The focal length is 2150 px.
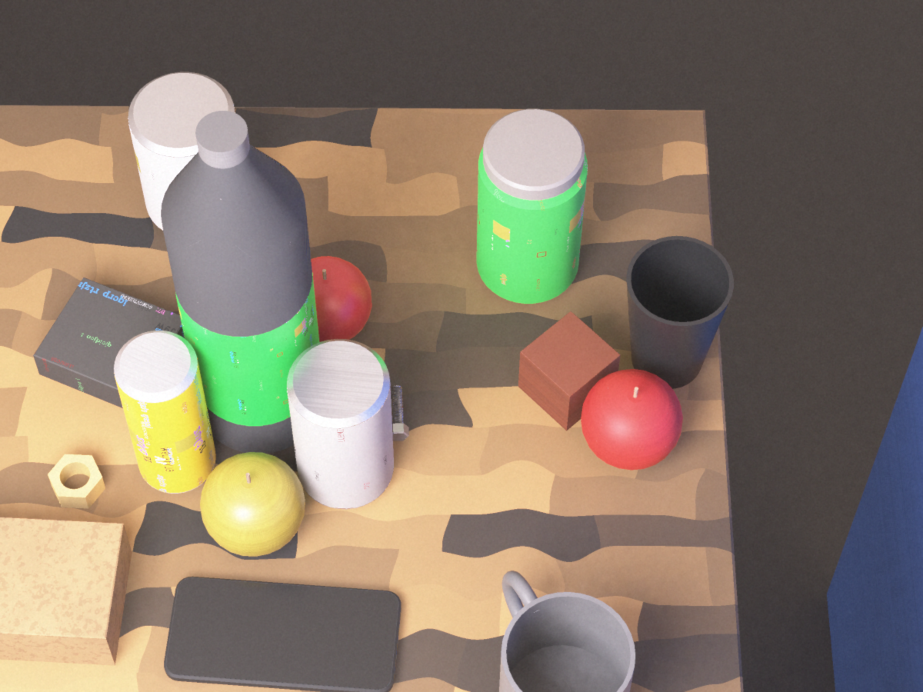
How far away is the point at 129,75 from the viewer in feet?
9.169

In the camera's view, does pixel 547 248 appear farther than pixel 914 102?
No

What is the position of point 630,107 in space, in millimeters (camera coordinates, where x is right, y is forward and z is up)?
(217, 2772, 307)

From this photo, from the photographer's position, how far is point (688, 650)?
1.412 metres

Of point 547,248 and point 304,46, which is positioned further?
point 304,46

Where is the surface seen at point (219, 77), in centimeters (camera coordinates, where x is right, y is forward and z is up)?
(-31.4, 279.4, 34.9)

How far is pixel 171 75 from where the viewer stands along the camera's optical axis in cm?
151.7

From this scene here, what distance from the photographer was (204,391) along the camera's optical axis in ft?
4.720

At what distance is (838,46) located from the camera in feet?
9.271

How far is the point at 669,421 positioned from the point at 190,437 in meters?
0.318

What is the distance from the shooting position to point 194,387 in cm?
137.4

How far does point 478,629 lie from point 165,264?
1.198 feet

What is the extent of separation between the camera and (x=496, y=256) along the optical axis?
150.6cm

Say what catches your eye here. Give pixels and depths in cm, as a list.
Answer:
- cube (565, 368): 146.6 cm
- can (341, 423): 136.1 cm

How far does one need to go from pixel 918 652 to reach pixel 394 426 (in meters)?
0.681

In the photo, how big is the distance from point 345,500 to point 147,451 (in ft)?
0.449

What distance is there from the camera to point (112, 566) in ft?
4.565

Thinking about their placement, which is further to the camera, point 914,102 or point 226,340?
point 914,102
